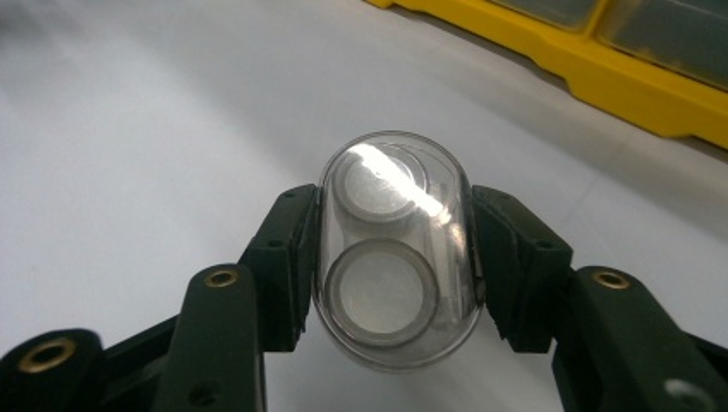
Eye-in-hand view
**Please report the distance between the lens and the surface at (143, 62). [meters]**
0.229

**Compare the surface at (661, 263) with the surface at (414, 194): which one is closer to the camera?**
surface at (414, 194)

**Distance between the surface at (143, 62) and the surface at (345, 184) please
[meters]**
0.212

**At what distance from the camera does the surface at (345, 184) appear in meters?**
0.086

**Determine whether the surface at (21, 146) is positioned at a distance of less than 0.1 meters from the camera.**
no

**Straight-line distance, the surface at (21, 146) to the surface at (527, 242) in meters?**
0.239

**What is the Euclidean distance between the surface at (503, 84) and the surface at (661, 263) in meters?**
0.120

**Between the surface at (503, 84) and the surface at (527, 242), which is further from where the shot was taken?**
surface at (503, 84)

